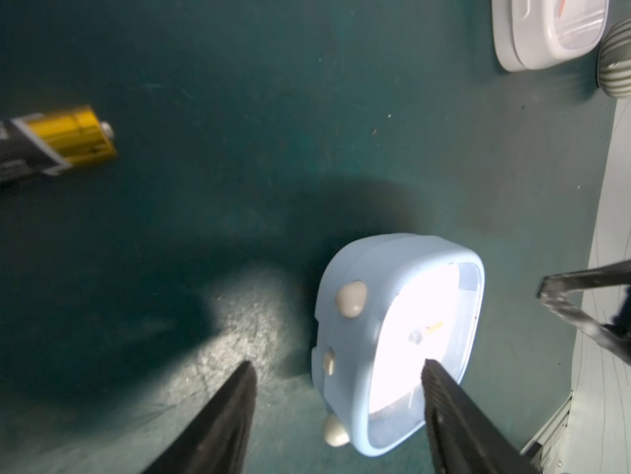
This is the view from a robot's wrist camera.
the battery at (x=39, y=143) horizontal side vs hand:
Left
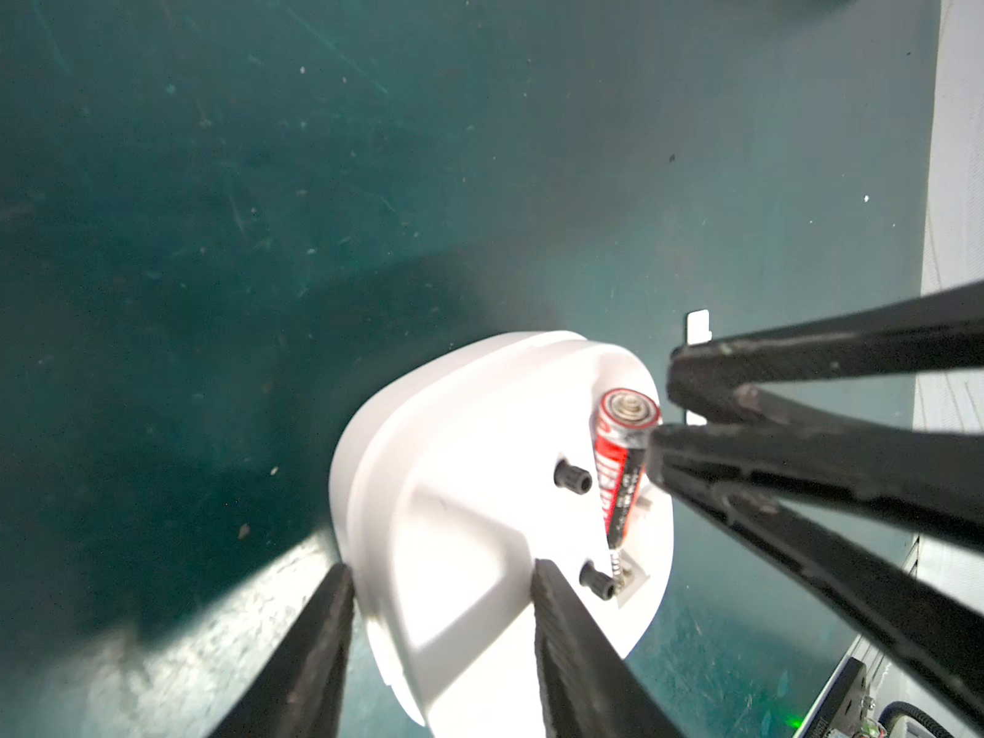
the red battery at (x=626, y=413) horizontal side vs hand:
Right
